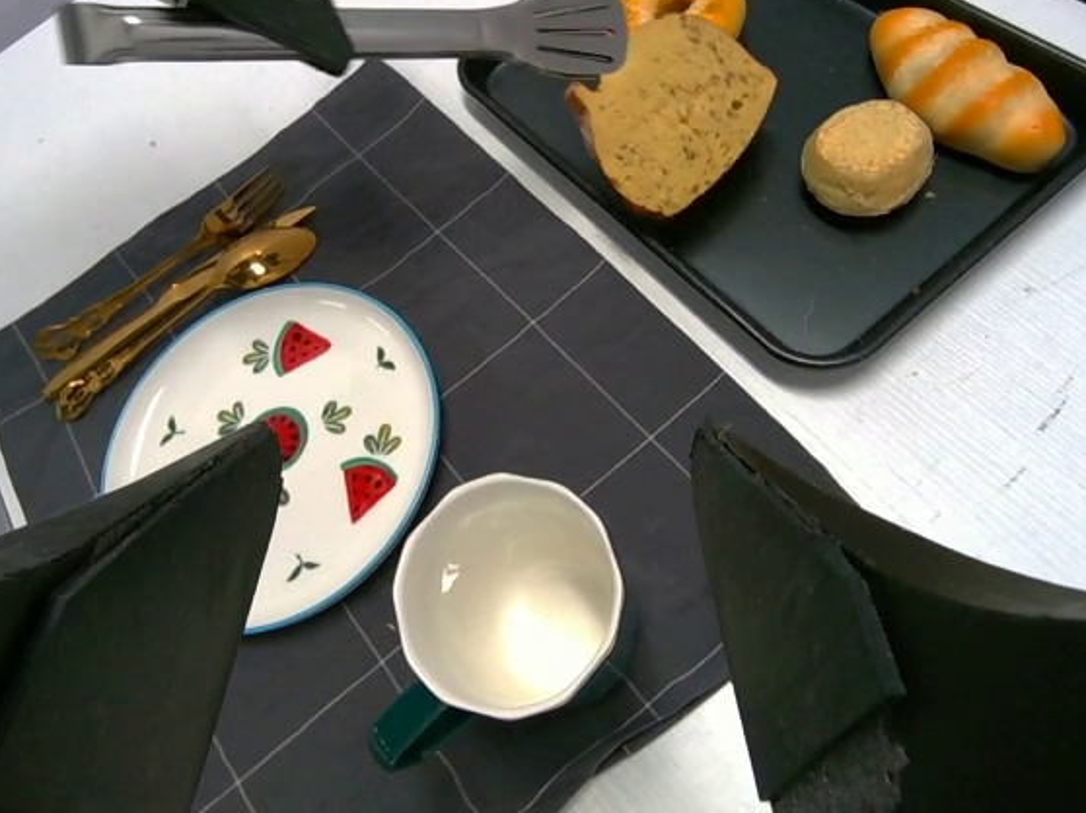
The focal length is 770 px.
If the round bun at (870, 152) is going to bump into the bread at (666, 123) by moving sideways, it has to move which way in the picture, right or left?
left
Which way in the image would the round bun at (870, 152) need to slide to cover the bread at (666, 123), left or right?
left
